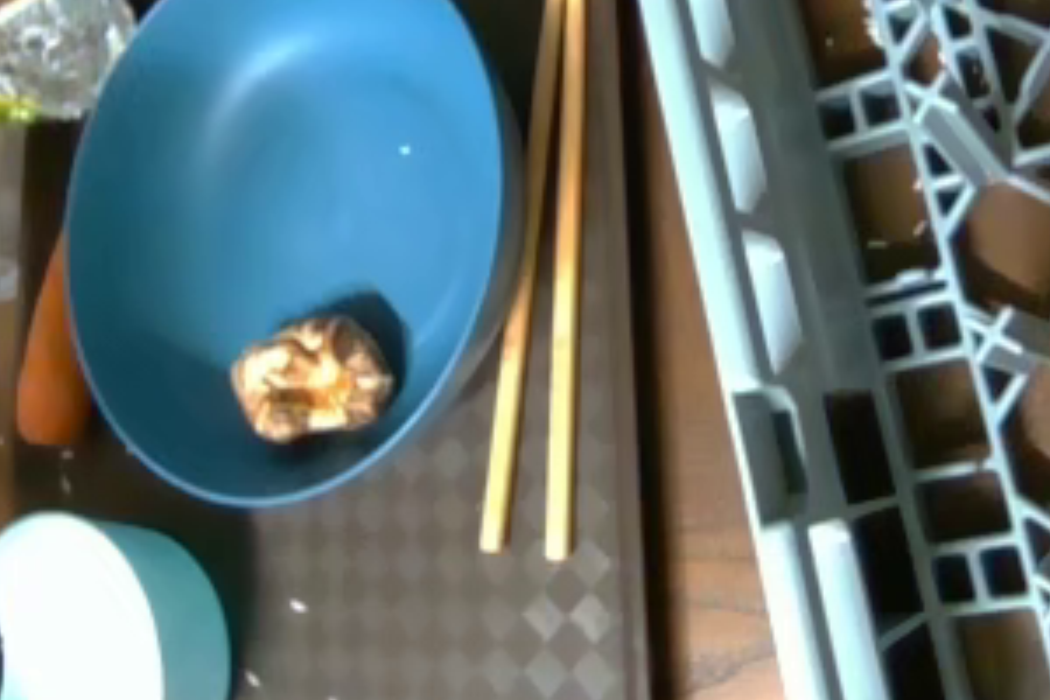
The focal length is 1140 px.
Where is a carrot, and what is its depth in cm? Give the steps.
Location: (54, 390)
Opposite edges: (54, 250), (54, 446)
Size in the image = 446 - 250 = 196 px
Real size ≈ 8.2 cm
Distance from the camera = focal length * real size / size in the image = 1140 * 8.2 / 196 = 47.7 cm
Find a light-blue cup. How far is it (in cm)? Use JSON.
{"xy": [99, 589], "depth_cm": 44.0}
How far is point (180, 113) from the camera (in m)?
0.451
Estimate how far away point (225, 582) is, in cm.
44.1
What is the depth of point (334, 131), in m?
0.440
